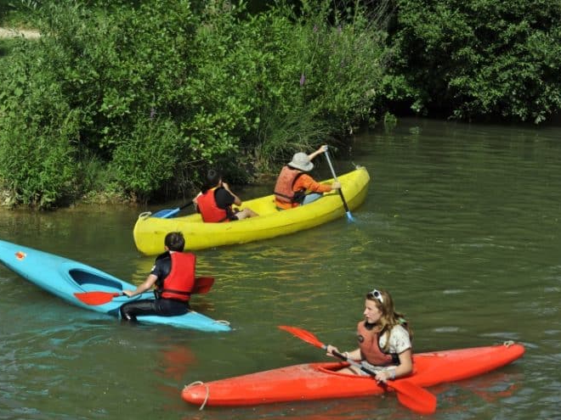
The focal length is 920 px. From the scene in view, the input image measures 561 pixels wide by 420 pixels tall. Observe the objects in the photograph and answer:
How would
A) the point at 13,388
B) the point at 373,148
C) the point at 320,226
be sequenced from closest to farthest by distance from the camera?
1. the point at 13,388
2. the point at 320,226
3. the point at 373,148

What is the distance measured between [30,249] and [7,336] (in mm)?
1638

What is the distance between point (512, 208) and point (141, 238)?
6.14 m

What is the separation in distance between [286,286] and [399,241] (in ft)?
8.25

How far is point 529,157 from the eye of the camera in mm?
18892

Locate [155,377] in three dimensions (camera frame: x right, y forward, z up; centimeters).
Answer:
(-107, 780, -143)

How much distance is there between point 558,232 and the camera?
42.1 ft

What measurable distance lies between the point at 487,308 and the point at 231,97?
594 cm

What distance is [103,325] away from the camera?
900 centimetres

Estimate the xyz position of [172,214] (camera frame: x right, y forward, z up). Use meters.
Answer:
(-1.42, 12.04, -0.06)

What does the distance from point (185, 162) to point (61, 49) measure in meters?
2.43

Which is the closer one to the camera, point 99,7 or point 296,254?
point 296,254

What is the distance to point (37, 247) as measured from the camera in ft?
37.0

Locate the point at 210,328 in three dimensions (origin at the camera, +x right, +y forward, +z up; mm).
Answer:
(-671, 8775, -1139)

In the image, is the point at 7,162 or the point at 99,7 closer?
the point at 7,162

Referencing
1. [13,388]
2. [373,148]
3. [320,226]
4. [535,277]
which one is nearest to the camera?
[13,388]

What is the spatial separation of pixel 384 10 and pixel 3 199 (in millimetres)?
12449

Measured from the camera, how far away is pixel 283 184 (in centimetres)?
1311

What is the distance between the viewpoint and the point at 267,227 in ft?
40.2

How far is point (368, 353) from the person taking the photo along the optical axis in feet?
24.8

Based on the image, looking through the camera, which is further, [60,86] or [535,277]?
[60,86]

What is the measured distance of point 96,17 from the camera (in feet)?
45.6

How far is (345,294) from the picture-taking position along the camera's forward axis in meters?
10.1
